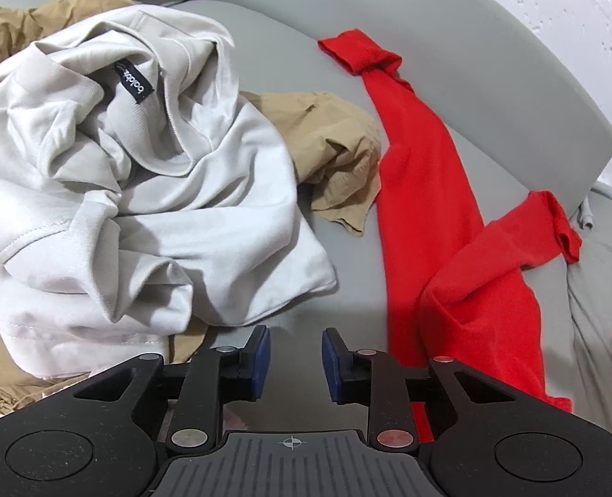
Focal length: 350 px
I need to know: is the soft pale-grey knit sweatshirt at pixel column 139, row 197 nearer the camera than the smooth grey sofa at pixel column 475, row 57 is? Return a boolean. true
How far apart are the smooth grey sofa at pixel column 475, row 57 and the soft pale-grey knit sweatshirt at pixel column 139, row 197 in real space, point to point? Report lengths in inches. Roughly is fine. That's roughly 23 in.
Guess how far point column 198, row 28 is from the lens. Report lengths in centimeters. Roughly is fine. Close to 19 cm.
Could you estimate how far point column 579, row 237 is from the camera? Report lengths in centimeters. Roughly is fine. Depth: 54 cm.
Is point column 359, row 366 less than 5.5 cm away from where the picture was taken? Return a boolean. false
